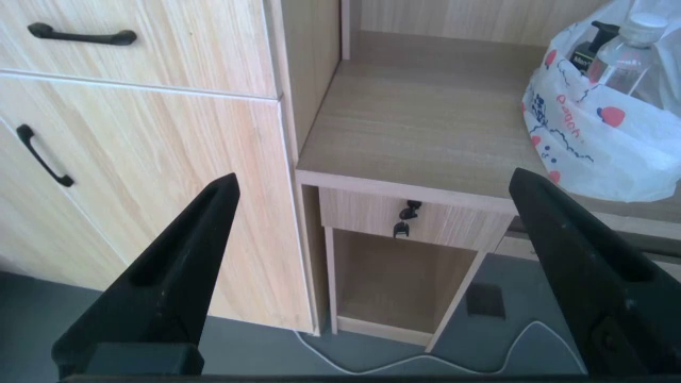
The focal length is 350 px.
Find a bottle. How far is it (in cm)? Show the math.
Pixel: (623, 62)
Edges: (613, 39), (649, 65)
Apparent size = sqrt((649 - 613)**2 + (65 - 39)**2) = 44 px
Actual size ~ 4.9 cm
Depth = focal length * actual size / apparent size = 350 * 4.9 / 44 = 39.0 cm
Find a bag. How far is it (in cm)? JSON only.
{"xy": [603, 136], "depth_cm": 42.9}
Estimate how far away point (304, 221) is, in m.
0.598
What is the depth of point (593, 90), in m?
0.428
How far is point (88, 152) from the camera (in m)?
0.541
